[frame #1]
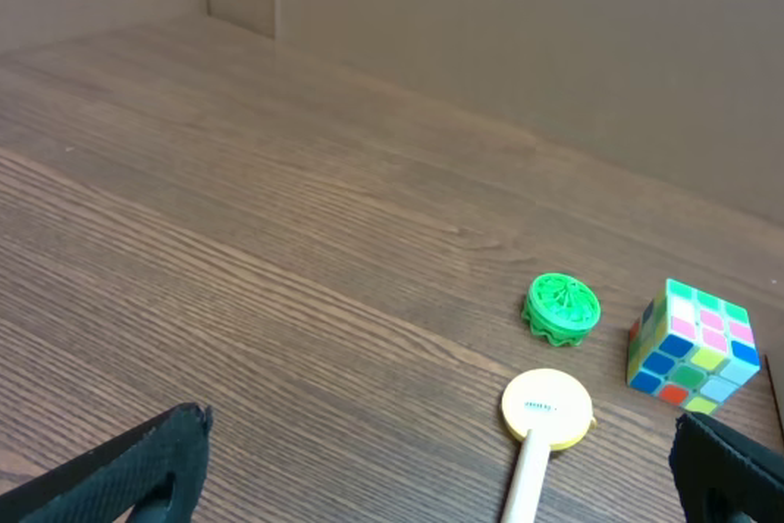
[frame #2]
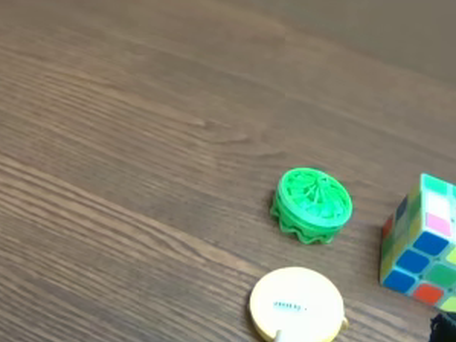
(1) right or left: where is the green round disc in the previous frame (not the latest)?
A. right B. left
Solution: A
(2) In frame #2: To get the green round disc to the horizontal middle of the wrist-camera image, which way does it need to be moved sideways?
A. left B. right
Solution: A
